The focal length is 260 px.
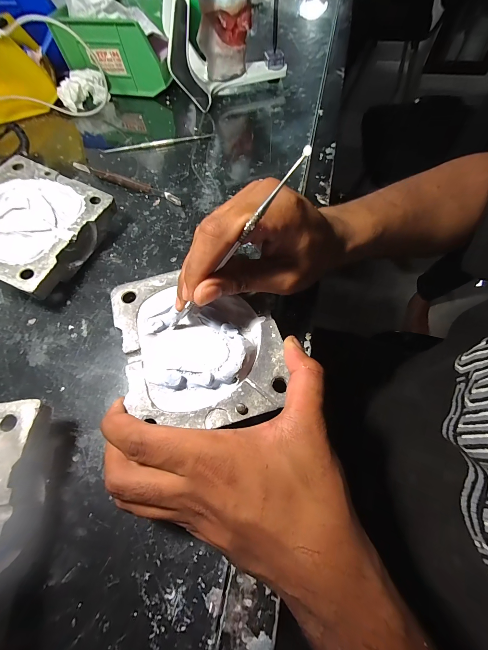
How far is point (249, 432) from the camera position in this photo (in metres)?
0.146

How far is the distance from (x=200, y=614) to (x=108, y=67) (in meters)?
0.667

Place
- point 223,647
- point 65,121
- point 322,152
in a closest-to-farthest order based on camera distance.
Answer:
point 223,647 → point 322,152 → point 65,121

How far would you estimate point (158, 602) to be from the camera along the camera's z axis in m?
0.157

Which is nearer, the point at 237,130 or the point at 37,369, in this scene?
the point at 37,369

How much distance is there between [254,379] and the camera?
0.174 m

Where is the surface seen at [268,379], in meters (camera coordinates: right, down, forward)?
(0.017, 0.037, 0.174)

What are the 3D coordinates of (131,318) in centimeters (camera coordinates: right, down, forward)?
(-8.5, -0.5, 19.6)

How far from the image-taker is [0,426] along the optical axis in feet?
0.554

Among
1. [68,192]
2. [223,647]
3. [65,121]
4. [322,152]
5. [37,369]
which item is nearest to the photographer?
[223,647]

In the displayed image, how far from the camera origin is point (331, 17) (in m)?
0.558

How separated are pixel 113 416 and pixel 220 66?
0.492m

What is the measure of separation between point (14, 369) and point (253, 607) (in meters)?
0.258

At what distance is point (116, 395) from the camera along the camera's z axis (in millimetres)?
215

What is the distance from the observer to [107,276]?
10.71 inches

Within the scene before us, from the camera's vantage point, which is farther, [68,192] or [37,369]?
[68,192]

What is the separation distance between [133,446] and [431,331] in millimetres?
1271

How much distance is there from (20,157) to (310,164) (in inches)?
12.98

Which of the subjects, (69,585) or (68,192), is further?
(68,192)

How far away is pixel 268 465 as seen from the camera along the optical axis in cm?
13.3

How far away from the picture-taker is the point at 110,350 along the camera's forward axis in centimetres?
23.5

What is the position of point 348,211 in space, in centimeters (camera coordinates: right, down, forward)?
(9.0, -9.7, 22.3)
